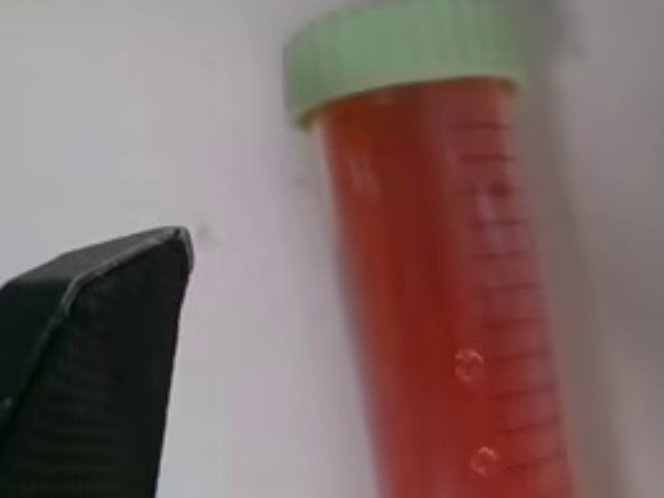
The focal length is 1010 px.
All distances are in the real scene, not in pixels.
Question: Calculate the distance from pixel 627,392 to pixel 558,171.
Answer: 3.4 cm

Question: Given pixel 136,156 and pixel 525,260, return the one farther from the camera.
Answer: My answer is pixel 136,156.

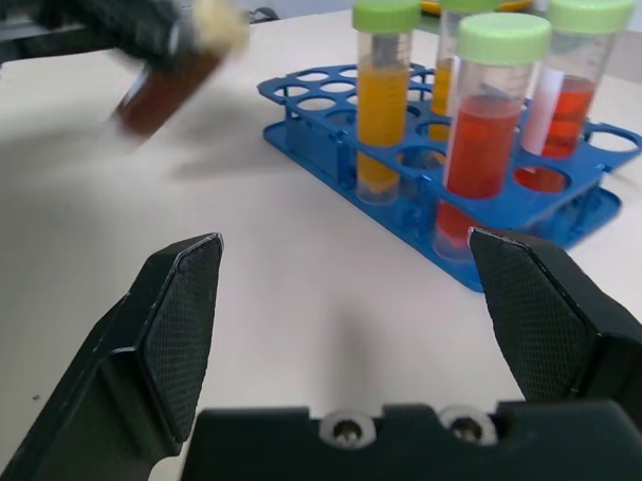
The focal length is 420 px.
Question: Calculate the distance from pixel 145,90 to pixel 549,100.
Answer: 21.9 cm

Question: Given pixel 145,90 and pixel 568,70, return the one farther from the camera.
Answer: My answer is pixel 145,90.

